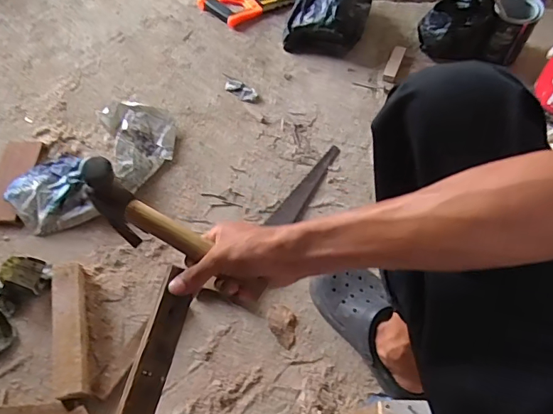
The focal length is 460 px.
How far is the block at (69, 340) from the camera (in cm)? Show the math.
Opposite edges: (70, 262), (72, 400)
Physical span ≈ 24.0 cm
Span in pixels = sqrt((72 - 70)^2 + (400 - 262)^2) = 138 px
Depth = focal length * physical span / span in pixels = 460 * 24.0 / 138 = 80.0 cm
